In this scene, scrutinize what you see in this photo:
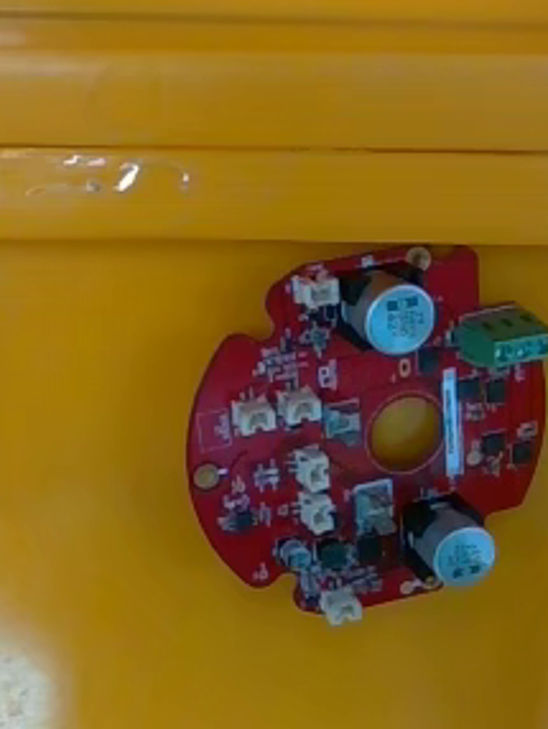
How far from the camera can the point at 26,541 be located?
24.9 cm

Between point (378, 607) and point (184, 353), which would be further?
point (378, 607)

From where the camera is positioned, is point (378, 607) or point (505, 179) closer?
point (505, 179)

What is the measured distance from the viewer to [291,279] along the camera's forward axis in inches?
8.91

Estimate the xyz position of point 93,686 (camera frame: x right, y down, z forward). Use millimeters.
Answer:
(-49, 88, 267)

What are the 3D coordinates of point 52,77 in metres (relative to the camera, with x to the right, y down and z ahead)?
(-0.035, -0.045, 0.154)

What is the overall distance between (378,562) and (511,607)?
0.154 feet

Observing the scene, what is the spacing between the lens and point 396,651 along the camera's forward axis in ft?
0.91

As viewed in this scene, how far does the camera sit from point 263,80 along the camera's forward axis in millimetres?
160

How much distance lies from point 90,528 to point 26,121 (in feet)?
0.41

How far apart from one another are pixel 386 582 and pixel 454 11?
13.6 cm

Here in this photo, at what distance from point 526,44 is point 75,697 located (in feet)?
0.65

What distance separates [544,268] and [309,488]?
0.249 ft

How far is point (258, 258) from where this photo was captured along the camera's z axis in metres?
0.23

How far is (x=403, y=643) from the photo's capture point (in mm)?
278

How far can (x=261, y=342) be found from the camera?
230mm

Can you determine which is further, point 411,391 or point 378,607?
point 378,607

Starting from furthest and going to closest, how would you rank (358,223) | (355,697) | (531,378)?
1. (355,697)
2. (531,378)
3. (358,223)

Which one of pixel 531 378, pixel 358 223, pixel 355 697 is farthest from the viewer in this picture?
pixel 355 697

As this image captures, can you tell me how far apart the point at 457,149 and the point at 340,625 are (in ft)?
0.48

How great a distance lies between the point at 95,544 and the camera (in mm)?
253

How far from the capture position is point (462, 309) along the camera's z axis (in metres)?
0.24

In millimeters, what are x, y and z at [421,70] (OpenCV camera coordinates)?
(23, -46, 163)
